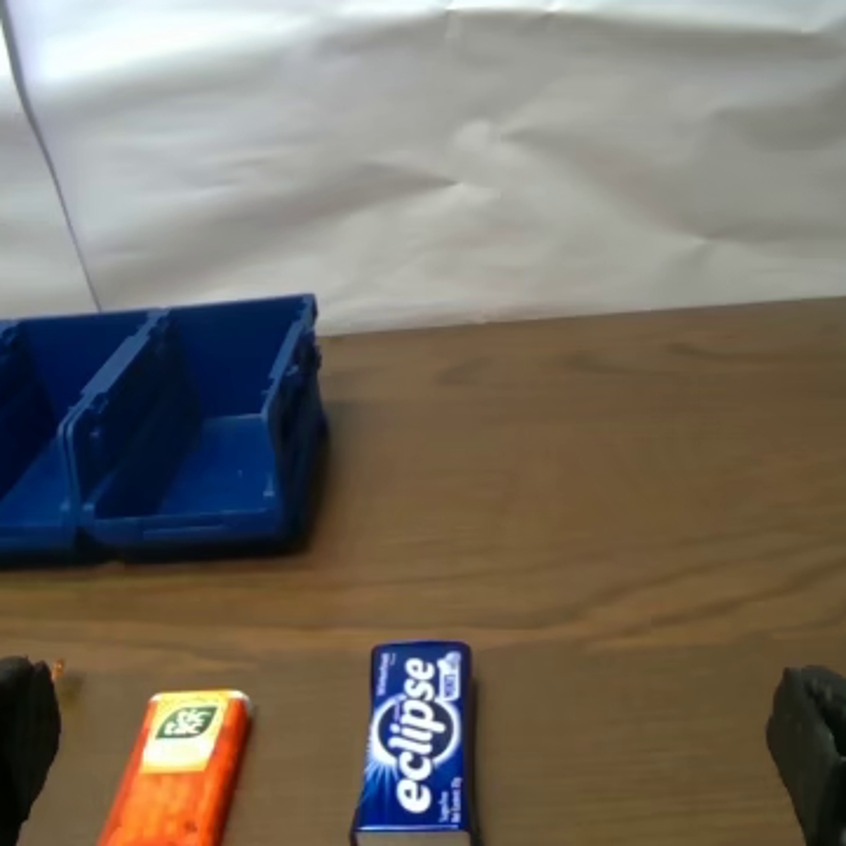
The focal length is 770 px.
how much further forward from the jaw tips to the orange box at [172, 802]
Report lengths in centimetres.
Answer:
roughly 9.4 cm
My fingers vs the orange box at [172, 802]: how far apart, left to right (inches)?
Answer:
3.4 in left
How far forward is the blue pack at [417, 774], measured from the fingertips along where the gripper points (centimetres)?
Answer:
roughly 9.5 cm
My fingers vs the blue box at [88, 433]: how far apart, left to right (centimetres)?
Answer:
16.8 cm left
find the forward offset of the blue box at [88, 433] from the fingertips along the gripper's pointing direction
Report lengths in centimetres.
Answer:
roughly 25.5 cm
